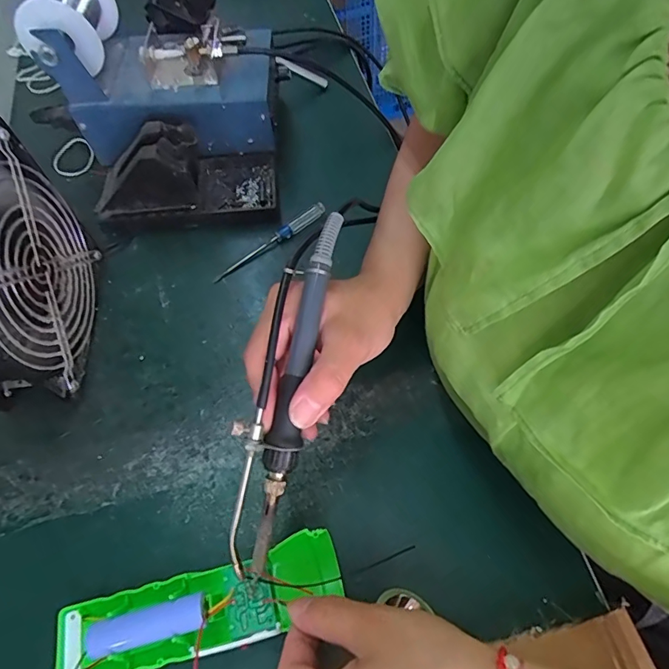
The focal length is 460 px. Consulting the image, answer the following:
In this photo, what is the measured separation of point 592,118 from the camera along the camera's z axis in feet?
0.58

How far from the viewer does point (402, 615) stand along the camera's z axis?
0.708 feet

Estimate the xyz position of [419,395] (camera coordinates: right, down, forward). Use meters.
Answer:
(0.064, 0.046, 0.348)

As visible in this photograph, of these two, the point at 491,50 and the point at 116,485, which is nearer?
the point at 491,50

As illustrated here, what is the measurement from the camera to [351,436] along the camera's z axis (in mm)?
334

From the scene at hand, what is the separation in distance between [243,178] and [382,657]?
1.334ft

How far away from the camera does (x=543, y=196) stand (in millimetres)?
201

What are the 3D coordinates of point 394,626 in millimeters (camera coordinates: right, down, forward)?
(28, 133, 211)

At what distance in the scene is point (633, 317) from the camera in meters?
0.20

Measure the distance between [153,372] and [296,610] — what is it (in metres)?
0.21

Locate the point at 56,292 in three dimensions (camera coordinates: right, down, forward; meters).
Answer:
(-0.204, -0.031, 0.340)

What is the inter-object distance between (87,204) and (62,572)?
324mm

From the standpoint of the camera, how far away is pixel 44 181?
34.1cm

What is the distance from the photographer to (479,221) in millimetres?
242

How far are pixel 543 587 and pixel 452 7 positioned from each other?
0.33 meters

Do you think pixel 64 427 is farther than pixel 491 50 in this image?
Yes

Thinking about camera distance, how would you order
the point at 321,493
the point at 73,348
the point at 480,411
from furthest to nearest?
the point at 73,348, the point at 321,493, the point at 480,411

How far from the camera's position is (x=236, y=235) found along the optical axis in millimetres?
421

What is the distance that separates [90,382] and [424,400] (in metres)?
0.26

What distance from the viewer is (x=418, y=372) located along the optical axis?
35.5cm

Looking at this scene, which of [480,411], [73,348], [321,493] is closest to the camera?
[480,411]

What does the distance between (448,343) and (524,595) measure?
0.16 meters
